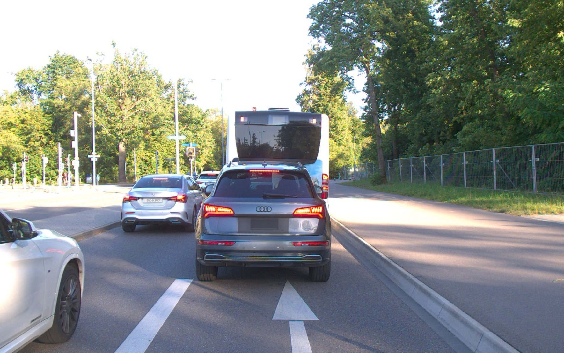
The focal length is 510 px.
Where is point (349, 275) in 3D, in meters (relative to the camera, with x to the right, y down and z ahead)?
(1.01, 1.41, 7.77)

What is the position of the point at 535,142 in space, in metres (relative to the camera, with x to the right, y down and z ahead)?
(11.31, -1.45, 23.02)

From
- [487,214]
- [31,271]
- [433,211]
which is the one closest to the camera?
[31,271]

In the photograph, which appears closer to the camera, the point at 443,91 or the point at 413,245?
the point at 413,245

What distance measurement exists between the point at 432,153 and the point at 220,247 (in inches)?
1128

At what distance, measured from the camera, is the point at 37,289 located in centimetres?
386

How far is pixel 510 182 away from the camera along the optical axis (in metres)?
24.9

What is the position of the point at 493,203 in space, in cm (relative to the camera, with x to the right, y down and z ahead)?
(691, 85, 1688)

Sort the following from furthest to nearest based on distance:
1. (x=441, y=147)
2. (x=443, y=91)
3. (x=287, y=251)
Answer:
(x=441, y=147), (x=443, y=91), (x=287, y=251)

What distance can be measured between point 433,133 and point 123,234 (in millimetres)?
30078

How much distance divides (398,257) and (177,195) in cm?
596

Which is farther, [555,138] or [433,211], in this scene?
[555,138]

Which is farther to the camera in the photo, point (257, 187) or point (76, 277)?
point (257, 187)

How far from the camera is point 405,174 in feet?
141

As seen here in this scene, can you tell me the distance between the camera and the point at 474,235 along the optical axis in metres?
10.3

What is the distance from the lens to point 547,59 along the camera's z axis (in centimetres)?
1987

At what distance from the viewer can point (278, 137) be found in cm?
1234

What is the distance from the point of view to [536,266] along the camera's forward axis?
7.06 m

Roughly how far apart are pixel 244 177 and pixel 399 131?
48181 millimetres

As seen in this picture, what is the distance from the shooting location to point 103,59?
221 feet

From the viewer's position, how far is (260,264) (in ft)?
21.8

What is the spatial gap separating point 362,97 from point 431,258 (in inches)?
1727

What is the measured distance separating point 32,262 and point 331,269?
164 inches
